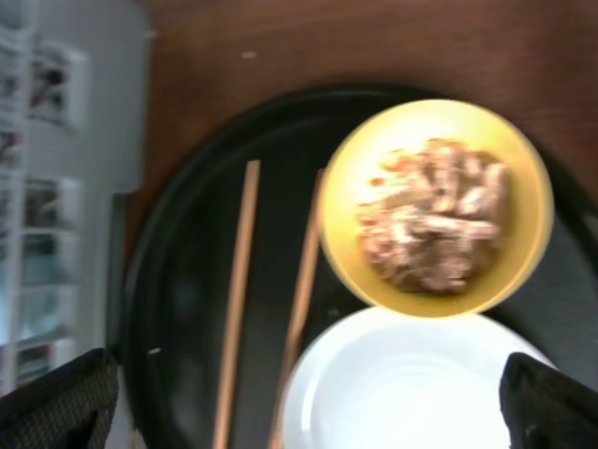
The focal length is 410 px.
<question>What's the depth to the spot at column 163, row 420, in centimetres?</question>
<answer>It's about 33.6 cm away.</answer>
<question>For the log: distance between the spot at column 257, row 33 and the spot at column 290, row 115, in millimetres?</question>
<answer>~82 mm</answer>
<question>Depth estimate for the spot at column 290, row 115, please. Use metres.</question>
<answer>I'd estimate 0.295 m.</answer>
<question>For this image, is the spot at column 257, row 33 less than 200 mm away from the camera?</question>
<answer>No.</answer>
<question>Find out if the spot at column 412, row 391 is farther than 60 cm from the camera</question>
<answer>No.</answer>
